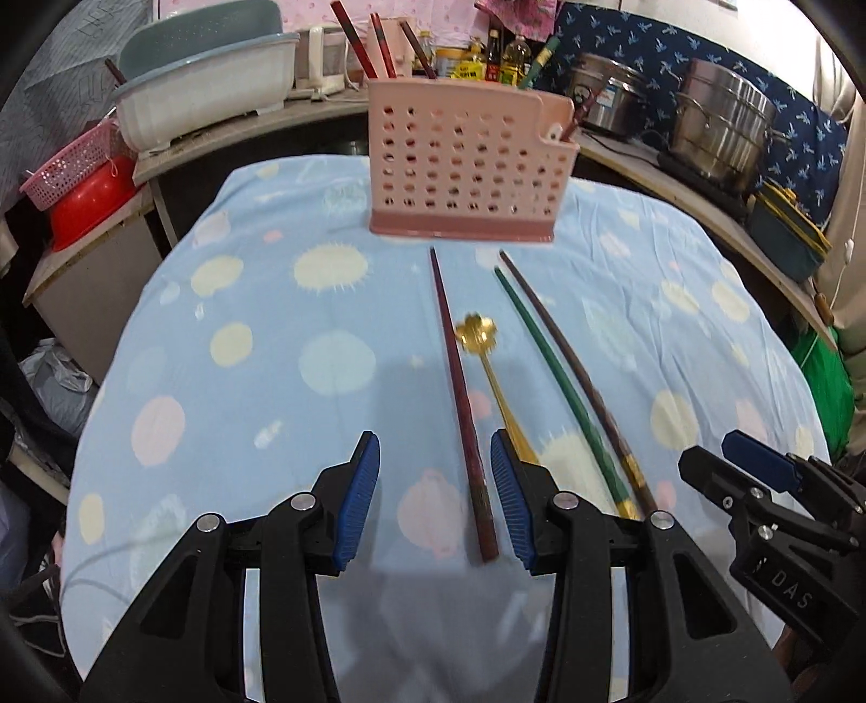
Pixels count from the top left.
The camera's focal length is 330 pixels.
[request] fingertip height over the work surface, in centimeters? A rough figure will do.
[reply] The drop is 4 cm.
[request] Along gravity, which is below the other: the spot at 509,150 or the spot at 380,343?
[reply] The spot at 380,343 is lower.
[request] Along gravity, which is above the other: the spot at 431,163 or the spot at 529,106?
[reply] The spot at 529,106 is higher.
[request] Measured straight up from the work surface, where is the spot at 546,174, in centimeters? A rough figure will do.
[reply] It's 7 cm up.
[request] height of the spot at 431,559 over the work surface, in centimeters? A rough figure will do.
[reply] Its height is 0 cm.
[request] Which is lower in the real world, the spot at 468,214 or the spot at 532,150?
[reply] It's the spot at 468,214.
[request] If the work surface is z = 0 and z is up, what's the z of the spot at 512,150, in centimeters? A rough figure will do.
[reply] Its height is 9 cm.
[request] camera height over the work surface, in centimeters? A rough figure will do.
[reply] It's 16 cm up.
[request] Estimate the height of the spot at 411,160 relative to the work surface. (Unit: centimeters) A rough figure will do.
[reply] Its height is 7 cm.
